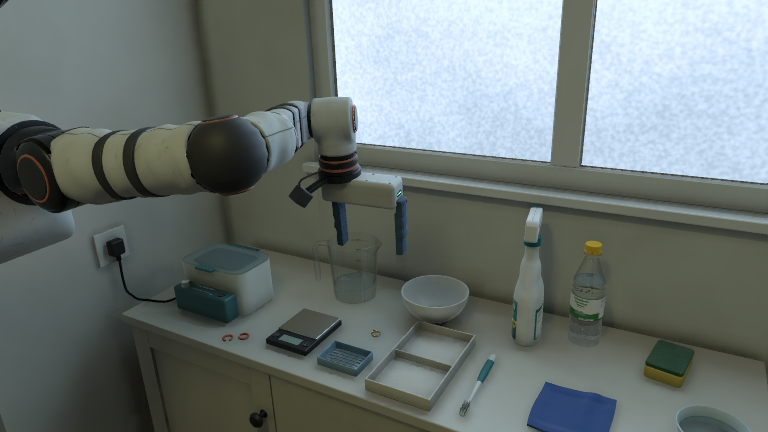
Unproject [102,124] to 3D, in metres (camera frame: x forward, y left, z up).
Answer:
(1.300, 0.658, 0.214)

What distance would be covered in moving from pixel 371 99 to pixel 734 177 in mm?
795

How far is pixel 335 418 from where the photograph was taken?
3.517 feet

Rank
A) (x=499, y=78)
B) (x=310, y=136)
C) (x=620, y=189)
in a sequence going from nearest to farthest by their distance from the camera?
1. (x=310, y=136)
2. (x=620, y=189)
3. (x=499, y=78)

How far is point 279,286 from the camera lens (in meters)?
1.41

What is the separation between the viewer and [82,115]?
4.116ft

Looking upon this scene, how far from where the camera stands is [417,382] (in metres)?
1.03

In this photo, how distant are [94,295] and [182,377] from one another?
297 mm

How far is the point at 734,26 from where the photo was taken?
38.26 inches

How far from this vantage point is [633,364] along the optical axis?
106.6cm

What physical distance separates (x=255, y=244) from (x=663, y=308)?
1101 millimetres

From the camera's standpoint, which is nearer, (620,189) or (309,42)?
(620,189)

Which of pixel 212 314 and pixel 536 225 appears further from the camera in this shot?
pixel 212 314

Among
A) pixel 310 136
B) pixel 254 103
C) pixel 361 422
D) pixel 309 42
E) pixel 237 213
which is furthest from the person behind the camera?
pixel 237 213

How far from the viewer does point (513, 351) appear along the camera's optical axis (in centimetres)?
111.9

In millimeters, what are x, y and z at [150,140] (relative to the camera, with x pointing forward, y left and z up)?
(614, 258, 83)

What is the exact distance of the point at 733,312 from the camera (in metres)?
1.07

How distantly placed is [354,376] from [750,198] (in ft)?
2.64

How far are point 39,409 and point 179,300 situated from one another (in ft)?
1.29

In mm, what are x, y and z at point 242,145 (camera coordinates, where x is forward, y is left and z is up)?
(583, 148, 74)

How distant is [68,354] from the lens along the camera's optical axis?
1310mm

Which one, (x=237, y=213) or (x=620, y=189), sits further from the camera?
(x=237, y=213)

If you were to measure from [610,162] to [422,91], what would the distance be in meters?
0.45
